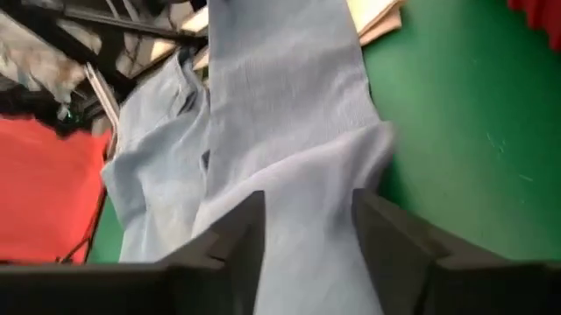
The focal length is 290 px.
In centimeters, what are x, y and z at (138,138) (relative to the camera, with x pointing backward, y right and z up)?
(-46.3, -23.3, 3.2)

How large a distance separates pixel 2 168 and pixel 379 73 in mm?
2380

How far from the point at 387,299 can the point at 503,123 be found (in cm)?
24.6

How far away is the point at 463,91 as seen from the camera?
11.00 inches

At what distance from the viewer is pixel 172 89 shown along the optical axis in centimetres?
48.5

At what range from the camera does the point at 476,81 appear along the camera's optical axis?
0.910 feet

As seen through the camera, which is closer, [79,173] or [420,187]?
[420,187]

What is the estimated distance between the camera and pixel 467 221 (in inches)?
8.90

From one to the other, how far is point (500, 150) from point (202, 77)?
43.1 centimetres

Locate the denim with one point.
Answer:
(306,192)

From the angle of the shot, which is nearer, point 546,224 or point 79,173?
point 546,224

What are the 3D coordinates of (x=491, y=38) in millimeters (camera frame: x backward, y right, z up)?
(-292, 219, 125)

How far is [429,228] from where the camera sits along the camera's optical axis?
0.234 ft

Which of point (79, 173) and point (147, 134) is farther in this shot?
point (79, 173)

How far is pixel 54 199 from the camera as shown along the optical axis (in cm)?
197.4

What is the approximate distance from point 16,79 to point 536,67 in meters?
0.860

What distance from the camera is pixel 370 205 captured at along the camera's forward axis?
0.088m

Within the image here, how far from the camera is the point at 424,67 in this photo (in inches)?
12.43
